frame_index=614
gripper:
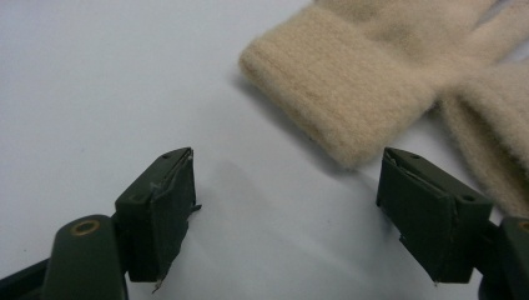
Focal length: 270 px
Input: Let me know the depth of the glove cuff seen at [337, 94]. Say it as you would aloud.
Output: Eleven centimetres.
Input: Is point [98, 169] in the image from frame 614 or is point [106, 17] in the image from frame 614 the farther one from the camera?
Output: Point [106, 17] in the image from frame 614.
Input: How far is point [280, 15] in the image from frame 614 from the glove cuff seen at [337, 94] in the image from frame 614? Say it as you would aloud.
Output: Eight centimetres.
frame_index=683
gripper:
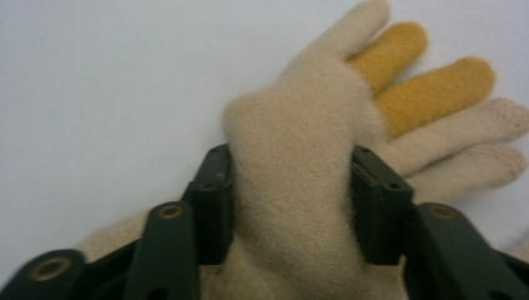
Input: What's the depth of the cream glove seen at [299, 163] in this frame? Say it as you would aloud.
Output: Nine centimetres.
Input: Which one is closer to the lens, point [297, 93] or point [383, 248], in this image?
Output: Point [383, 248].
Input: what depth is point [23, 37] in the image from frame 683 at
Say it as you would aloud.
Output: Sixteen centimetres.
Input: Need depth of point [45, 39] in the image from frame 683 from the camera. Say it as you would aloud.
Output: Sixteen centimetres.
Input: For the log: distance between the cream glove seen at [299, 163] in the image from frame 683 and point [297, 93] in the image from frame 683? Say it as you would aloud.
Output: Three centimetres.
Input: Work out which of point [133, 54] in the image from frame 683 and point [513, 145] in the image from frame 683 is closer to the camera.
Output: Point [513, 145] in the image from frame 683.
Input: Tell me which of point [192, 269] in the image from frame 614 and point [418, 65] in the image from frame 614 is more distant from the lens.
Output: Point [418, 65] in the image from frame 614.
